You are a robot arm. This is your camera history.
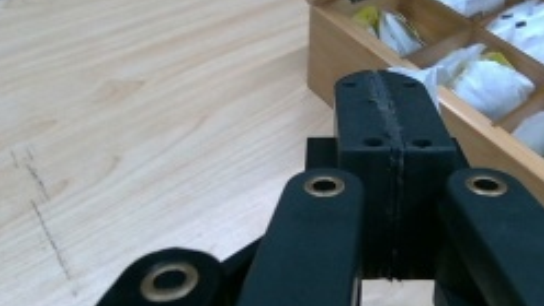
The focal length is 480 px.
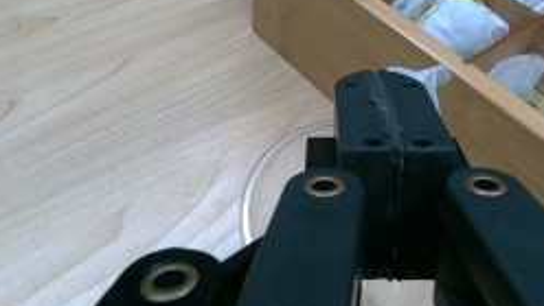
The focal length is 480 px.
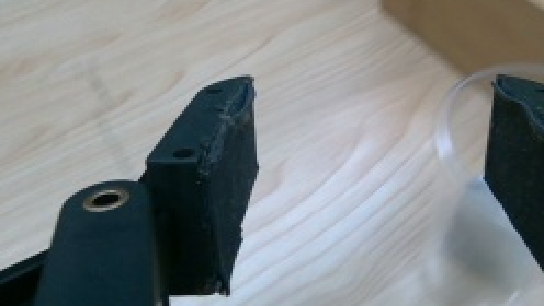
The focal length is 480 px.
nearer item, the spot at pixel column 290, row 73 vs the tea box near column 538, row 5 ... The tea box near column 538, row 5
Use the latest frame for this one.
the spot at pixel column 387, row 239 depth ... 22.3cm
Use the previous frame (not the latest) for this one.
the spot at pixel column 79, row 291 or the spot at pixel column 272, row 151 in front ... The spot at pixel column 79, row 291
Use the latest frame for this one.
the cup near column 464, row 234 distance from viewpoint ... 22.0cm
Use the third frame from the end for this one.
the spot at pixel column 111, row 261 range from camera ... 28.3cm
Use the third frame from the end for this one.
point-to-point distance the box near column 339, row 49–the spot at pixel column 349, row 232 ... 26.2cm
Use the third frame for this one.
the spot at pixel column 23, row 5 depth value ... 36.3cm
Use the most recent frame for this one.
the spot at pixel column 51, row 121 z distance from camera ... 28.9cm
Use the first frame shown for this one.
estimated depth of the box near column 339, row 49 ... 31.4cm
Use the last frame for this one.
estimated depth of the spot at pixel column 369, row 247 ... 22.2cm
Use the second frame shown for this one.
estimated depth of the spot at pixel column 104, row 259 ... 22.2cm
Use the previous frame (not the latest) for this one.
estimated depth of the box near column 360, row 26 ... 23.5cm
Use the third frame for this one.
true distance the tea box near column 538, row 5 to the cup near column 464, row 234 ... 11.8cm
